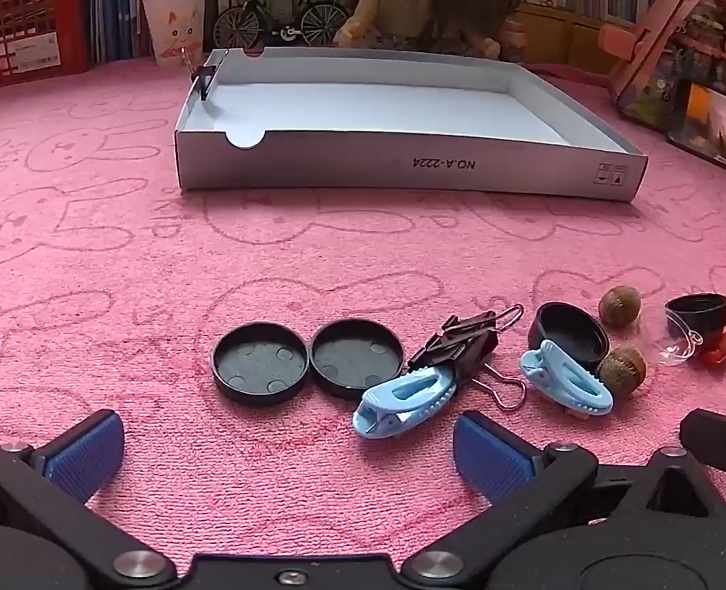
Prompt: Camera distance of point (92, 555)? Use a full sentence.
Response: The depth of point (92, 555) is 5.7 centimeters.

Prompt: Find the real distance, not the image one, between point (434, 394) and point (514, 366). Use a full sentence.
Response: distance from point (434, 394) to point (514, 366) is roughly 4.6 centimeters

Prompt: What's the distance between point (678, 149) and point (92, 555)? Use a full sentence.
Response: Measured in 3D, the distance from point (678, 149) to point (92, 555) is 58.0 centimeters.

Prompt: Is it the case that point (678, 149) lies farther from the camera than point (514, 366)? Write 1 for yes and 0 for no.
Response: 1

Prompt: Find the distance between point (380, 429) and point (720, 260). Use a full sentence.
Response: From point (380, 429) to point (720, 260) it is 27.6 centimeters.

